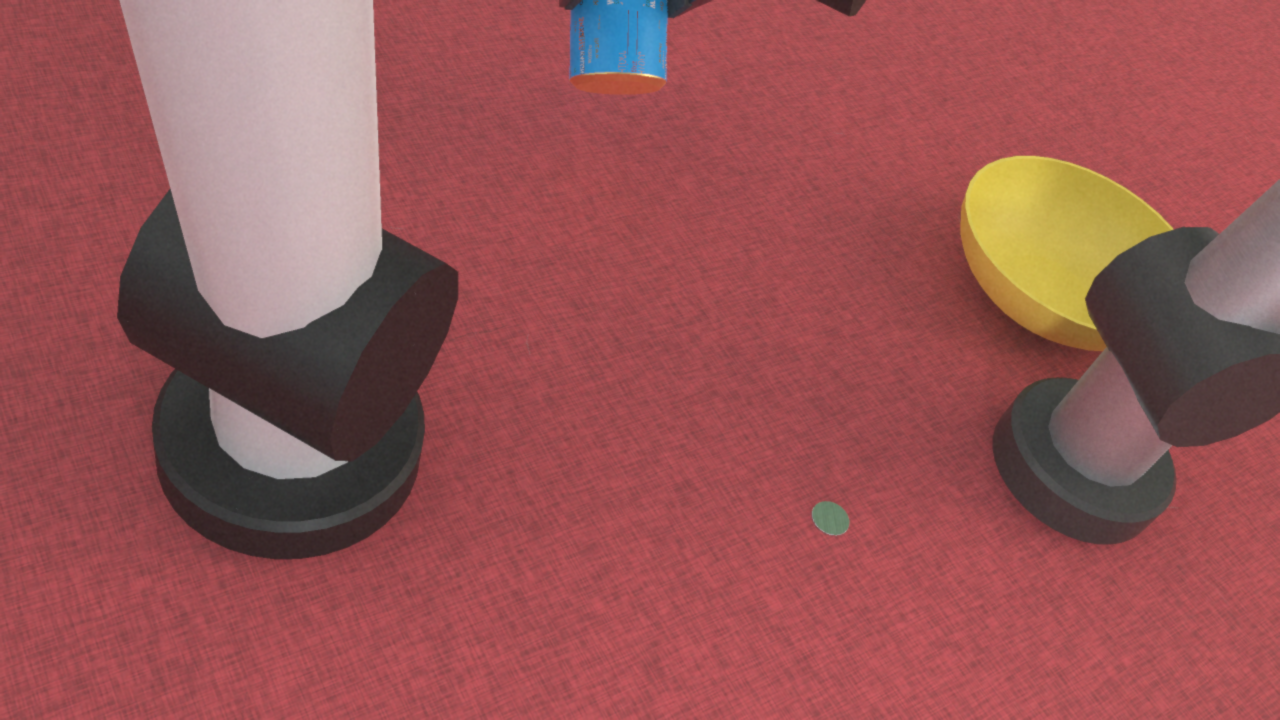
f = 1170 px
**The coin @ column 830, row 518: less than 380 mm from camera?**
no

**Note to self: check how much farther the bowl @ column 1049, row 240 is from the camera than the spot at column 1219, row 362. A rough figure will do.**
309 mm

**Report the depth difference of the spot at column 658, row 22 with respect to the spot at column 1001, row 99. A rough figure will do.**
-288 mm

